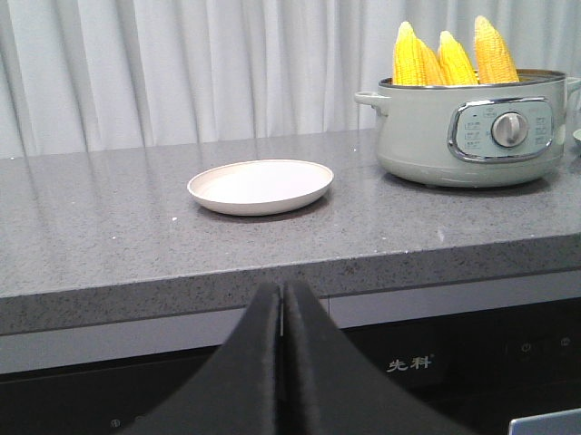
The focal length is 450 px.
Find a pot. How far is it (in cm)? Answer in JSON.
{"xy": [478, 135], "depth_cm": 52.4}
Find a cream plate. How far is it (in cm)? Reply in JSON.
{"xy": [257, 188], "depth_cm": 63.8}
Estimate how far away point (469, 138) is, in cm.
52.7
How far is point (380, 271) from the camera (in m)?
0.440
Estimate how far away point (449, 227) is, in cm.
48.0
